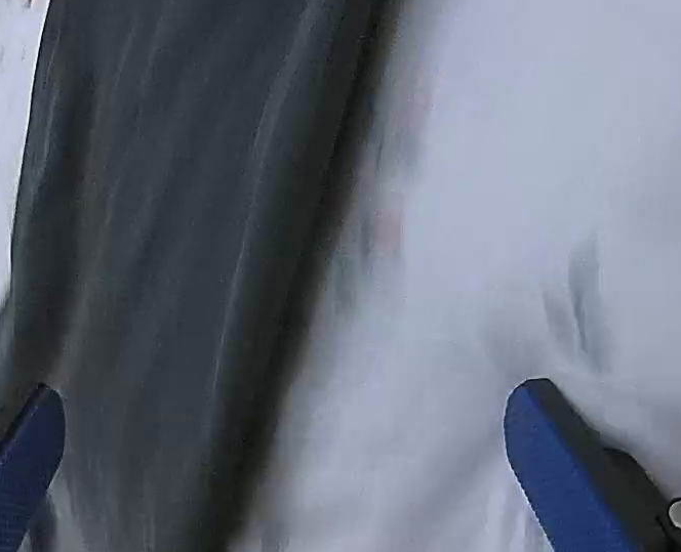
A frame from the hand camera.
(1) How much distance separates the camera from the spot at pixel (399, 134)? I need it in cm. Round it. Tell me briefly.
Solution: The spot at pixel (399, 134) has a depth from the camera of 13 centimetres.
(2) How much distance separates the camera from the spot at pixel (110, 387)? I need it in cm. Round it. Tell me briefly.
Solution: The spot at pixel (110, 387) has a depth from the camera of 22 centimetres.
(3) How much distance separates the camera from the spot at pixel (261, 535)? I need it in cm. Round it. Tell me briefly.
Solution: The spot at pixel (261, 535) has a depth from the camera of 16 centimetres.
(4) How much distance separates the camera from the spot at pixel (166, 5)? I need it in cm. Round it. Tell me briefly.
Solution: The spot at pixel (166, 5) has a depth from the camera of 21 centimetres.
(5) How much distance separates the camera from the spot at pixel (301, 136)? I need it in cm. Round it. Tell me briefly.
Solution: The spot at pixel (301, 136) has a depth from the camera of 14 centimetres.
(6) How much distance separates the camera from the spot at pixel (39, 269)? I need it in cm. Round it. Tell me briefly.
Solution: The spot at pixel (39, 269) has a depth from the camera of 28 centimetres.
